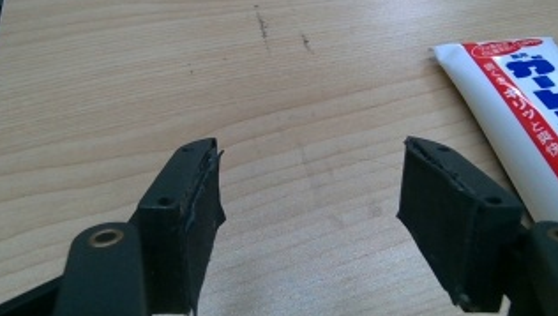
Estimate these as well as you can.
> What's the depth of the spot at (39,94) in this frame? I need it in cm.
Along the camera's viewing axis, the spot at (39,94) is 19 centimeters out.
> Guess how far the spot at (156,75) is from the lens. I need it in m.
Looking through the camera, the spot at (156,75) is about 0.20 meters away.
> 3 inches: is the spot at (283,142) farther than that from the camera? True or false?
true
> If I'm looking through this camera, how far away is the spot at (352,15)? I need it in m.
The camera sees the spot at (352,15) at a depth of 0.22 meters.
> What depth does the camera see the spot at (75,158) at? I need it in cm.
The spot at (75,158) has a depth from the camera of 17 centimeters.
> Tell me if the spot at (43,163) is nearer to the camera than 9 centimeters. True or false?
false
